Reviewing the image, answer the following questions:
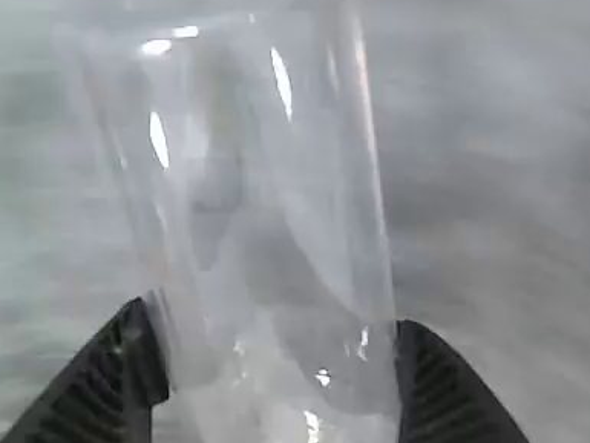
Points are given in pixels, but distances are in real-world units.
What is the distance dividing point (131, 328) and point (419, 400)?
52mm

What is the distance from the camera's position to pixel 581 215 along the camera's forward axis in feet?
0.458

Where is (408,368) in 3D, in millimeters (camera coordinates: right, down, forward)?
(19, 25, 116)

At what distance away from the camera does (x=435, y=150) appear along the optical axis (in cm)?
13.4

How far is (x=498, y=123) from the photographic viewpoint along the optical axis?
0.132m

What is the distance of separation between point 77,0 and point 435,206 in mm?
78

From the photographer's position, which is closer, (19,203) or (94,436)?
(94,436)

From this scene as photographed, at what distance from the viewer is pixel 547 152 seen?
0.441ft

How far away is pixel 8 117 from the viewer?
13.2cm

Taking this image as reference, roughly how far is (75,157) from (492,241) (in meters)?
0.085

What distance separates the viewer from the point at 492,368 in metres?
0.154

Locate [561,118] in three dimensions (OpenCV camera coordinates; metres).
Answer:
(0.051, -0.020, 0.132)

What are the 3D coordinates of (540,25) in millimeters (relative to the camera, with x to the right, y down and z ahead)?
(44, -36, 125)

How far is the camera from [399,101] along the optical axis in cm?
13.1

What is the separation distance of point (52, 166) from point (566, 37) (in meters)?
0.100

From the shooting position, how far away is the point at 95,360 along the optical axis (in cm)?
11.4

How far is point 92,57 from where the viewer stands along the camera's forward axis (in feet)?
0.399

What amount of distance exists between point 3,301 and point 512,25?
116 mm

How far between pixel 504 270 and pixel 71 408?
89 millimetres

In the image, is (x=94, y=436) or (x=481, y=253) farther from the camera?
(x=481, y=253)
